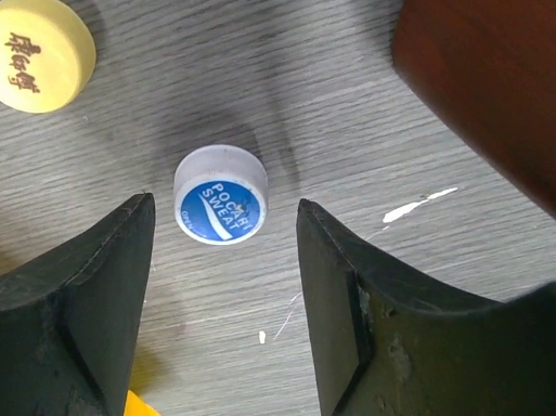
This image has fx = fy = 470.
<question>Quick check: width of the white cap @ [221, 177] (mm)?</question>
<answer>Roughly 28 mm</answer>
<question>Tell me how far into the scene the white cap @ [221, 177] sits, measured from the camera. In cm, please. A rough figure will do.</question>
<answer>Roughly 14 cm</answer>
